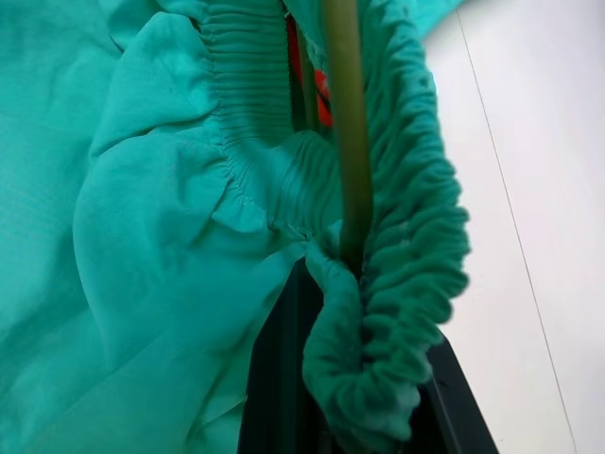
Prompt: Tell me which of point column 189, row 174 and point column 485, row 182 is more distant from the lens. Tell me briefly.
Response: Point column 485, row 182 lies farther out.

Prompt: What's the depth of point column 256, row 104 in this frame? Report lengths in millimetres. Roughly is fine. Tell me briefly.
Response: Its depth is about 116 mm.

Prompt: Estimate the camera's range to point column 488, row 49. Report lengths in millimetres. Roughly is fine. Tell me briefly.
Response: About 219 mm.

